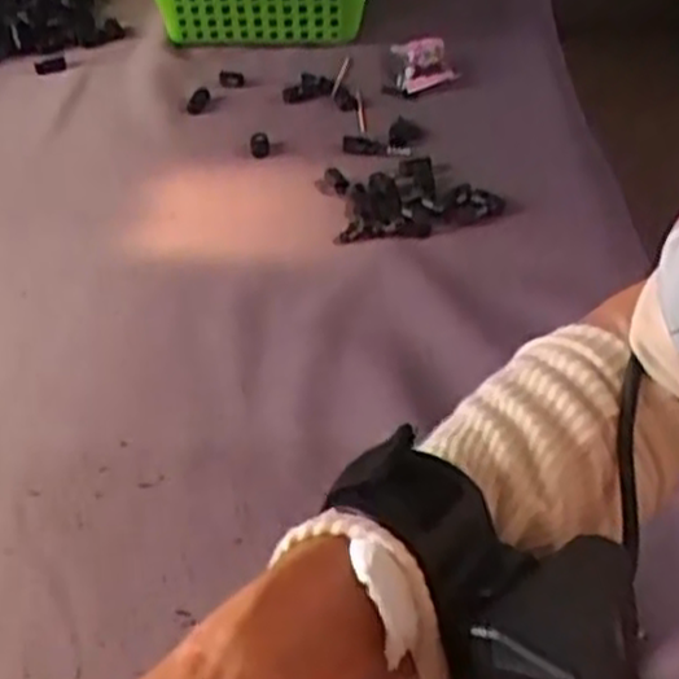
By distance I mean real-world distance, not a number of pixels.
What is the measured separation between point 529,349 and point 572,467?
57 millimetres

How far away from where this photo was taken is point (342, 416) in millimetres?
515

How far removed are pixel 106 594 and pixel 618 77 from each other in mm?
1379

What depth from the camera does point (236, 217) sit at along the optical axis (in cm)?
65.0

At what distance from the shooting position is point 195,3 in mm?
783

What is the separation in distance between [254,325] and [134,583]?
17.7 cm

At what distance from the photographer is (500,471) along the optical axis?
300mm

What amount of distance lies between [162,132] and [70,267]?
19.9cm

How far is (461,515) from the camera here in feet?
0.92

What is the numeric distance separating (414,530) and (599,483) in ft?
0.28

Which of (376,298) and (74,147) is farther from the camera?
(74,147)

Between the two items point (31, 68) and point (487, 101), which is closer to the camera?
point (487, 101)

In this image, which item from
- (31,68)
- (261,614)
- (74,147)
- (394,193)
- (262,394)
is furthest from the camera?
(31,68)

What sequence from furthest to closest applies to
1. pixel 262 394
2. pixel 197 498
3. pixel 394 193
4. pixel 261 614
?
1. pixel 394 193
2. pixel 262 394
3. pixel 197 498
4. pixel 261 614

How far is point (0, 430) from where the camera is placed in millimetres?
497

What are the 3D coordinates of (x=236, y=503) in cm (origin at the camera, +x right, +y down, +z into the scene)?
(-5.1, 8.1, 46.7)

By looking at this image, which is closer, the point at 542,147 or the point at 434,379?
the point at 434,379

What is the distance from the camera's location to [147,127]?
756 mm

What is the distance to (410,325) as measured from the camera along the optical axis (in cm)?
55.4

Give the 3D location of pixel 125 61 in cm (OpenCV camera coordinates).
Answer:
(-19.2, -24.9, 82.7)

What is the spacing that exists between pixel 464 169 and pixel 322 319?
0.18 meters

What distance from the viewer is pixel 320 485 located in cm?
48.3

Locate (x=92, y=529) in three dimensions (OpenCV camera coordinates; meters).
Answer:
(-0.118, 0.091, 0.450)
